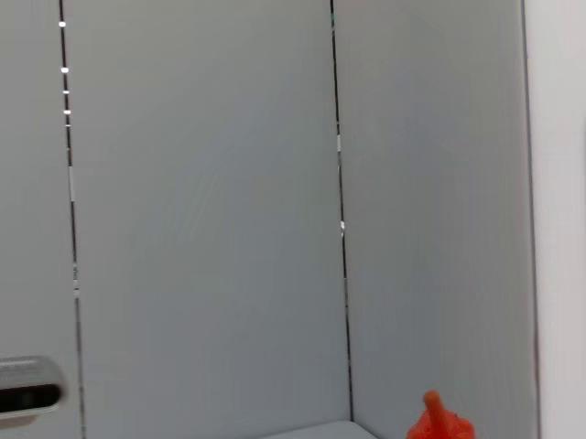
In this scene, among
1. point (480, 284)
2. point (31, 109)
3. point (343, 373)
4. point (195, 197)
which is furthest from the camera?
point (343, 373)

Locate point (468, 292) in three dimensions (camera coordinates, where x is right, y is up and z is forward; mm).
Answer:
(181, -77, 597)

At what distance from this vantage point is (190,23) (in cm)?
77.8

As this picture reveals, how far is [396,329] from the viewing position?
2.418ft

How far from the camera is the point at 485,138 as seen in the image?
1.833ft

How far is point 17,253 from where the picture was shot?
2.302 ft

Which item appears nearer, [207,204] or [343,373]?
[207,204]

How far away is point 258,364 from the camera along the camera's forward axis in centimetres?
83.4

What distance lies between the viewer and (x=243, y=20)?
805 millimetres

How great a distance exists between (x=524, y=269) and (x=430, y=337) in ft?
0.595

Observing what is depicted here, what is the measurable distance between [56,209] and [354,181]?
0.410 meters

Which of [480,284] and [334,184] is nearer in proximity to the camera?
[480,284]

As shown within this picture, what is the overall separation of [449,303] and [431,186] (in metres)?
0.136

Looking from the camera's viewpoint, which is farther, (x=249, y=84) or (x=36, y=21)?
(x=249, y=84)

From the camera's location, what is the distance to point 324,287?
867 mm

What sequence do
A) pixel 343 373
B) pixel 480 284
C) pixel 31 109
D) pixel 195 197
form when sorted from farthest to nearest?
pixel 343 373 → pixel 195 197 → pixel 31 109 → pixel 480 284

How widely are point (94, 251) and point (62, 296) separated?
2.72 inches

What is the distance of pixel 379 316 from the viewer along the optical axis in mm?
777

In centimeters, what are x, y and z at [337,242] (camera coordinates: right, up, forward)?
(6.0, -3.5, 87.1)

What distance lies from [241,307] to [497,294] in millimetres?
391

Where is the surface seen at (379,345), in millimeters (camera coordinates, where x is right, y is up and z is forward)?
(113, -176, 784)

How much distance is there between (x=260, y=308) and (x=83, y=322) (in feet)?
0.802

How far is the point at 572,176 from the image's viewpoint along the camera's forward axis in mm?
465
